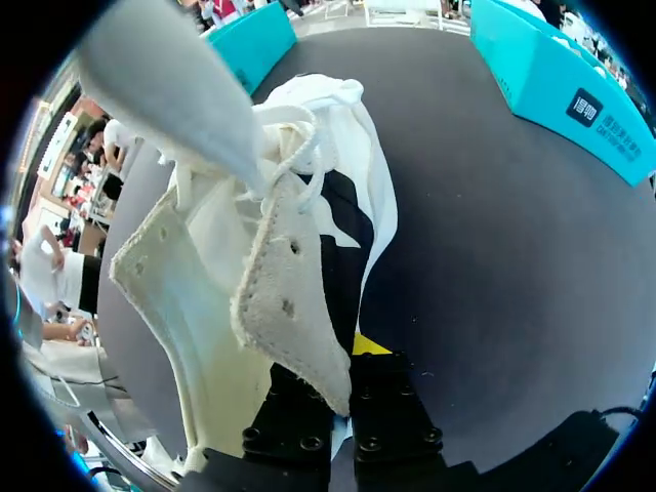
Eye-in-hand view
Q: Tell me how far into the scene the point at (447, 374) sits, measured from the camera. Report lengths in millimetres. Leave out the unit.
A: 139
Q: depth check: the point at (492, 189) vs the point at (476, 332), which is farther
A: point at (492, 189)
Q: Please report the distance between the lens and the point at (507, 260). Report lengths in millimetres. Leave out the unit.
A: 147
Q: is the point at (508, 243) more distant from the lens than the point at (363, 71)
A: no
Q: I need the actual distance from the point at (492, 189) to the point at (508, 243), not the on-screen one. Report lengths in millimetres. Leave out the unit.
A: 54
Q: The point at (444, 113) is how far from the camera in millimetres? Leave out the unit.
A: 192
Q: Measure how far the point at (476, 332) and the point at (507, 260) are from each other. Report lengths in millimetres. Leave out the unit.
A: 67
